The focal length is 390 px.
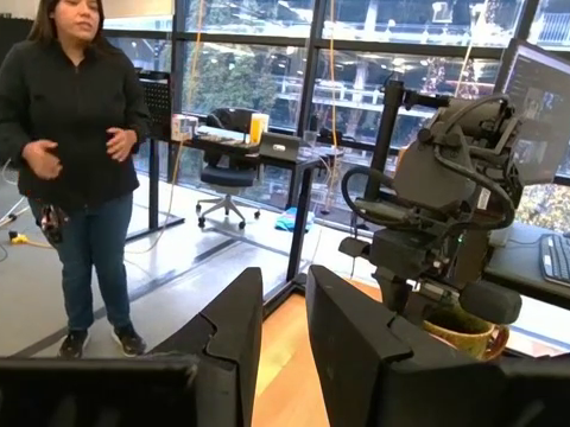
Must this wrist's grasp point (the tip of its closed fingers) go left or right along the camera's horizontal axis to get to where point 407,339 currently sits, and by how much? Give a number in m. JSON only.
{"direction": "right", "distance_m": 0.020}

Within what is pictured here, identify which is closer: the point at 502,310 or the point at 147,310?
the point at 502,310

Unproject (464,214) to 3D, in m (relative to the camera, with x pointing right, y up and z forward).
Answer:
(0.173, -0.001, 0.387)

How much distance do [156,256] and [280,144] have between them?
132.6 cm

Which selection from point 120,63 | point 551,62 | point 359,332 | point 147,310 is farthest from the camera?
point 147,310

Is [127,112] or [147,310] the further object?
[147,310]

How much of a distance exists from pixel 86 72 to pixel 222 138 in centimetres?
128.8

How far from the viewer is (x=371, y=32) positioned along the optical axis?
3.28 m

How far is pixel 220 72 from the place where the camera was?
383.8 cm

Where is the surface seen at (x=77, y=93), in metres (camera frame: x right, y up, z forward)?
(-0.732, 0.426, 1.293)

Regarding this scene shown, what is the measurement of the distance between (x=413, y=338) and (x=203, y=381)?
4.4 cm

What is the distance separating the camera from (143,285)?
2.49m

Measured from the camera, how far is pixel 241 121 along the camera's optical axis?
278.1 centimetres

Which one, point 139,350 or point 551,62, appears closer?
point 551,62

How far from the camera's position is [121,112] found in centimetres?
142.4

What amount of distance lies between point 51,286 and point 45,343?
57.7 cm

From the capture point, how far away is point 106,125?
138.8cm

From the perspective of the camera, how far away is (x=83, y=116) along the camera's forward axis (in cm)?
131.7

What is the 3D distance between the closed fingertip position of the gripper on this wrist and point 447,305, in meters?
0.34

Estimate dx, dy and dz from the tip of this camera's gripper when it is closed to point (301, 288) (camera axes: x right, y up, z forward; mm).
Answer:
(38, -174, 888)

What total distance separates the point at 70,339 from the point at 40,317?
375 mm

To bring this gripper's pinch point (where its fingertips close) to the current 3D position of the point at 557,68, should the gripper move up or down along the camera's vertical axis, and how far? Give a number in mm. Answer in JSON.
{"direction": "up", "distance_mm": 430}

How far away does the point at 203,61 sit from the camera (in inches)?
152.05

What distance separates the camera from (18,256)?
102.19 inches

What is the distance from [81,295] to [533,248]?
189.4 centimetres

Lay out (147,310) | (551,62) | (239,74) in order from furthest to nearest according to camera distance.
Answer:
1. (239,74)
2. (147,310)
3. (551,62)

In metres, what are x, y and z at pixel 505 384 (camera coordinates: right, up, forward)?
(0.020, -0.015, 0.036)
